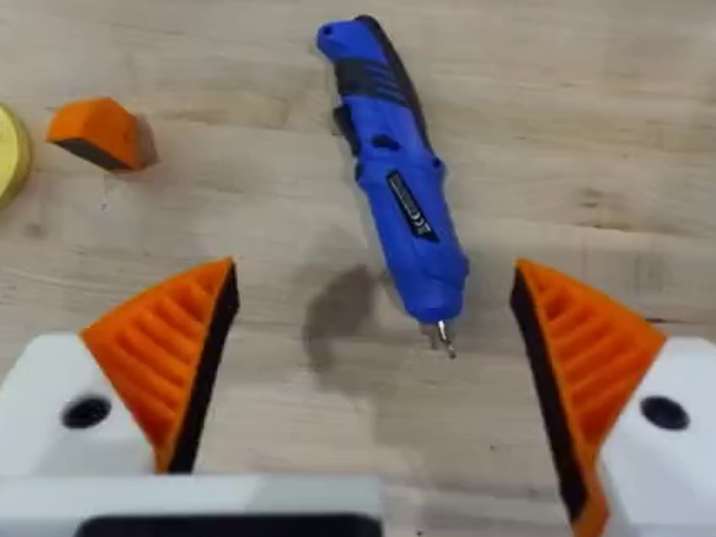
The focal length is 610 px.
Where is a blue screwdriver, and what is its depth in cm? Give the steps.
Pixel: (378, 119)
Edge pixels: (346, 22), (452, 318)
Size in pixels = sqrt((452 - 346)^2 + (318 - 22)^2) = 314 px
Actual size: about 19.8 cm
Distance from the camera = focal length * actual size / size in pixels = 610 * 19.8 / 314 = 38.5 cm
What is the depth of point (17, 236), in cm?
41.7
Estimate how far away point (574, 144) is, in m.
0.416
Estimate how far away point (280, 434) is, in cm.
40.0
